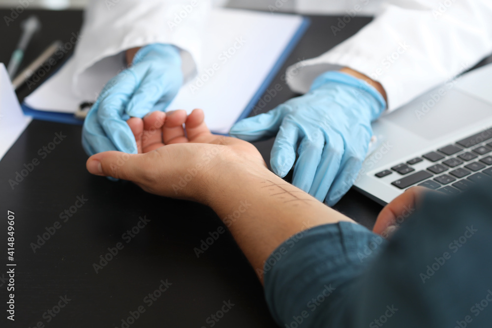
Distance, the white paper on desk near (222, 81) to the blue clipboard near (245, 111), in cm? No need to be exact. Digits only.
7
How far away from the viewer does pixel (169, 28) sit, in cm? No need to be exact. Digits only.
63
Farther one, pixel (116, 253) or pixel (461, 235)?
pixel (116, 253)
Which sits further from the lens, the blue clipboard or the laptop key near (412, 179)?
blue clipboard
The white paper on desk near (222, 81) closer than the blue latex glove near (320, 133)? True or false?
false
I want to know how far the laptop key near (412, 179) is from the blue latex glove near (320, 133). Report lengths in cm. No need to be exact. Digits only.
8
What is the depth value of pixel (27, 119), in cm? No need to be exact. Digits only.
58
